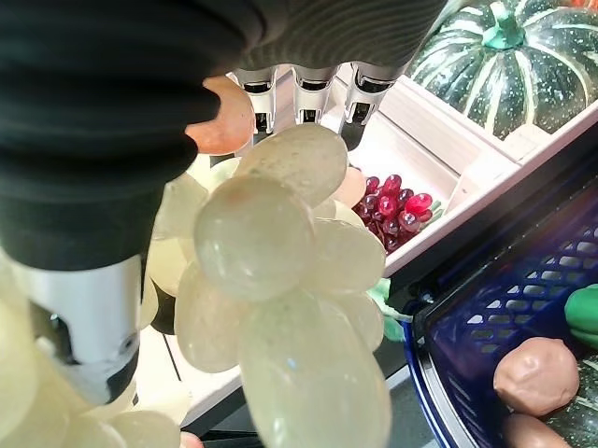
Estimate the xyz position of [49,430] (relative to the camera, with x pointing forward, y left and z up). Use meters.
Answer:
(0.074, 0.058, -0.047)

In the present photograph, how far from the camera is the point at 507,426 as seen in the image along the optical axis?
1.054ft

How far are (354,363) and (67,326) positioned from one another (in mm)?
68

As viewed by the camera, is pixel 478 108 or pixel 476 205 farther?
pixel 478 108

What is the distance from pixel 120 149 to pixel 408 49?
0.301 ft

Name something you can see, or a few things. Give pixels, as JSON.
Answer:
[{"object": "green striped pumpkin", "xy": [505, 55]}]

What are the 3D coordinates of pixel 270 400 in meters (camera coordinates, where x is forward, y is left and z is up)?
(0.078, 0.004, -0.042)

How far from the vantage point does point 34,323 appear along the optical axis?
6.3cm

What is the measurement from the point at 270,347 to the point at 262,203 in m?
0.037

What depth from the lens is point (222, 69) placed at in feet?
0.196

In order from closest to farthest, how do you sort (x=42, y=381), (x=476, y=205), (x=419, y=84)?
(x=42, y=381)
(x=476, y=205)
(x=419, y=84)

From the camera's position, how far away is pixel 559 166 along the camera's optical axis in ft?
0.977

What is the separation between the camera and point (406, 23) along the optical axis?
8.2 cm

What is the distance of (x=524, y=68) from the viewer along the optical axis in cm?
30.8

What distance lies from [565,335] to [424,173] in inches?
10.05

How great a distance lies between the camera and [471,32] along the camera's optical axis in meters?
0.355

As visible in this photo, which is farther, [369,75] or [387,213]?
[387,213]

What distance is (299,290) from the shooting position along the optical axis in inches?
3.17
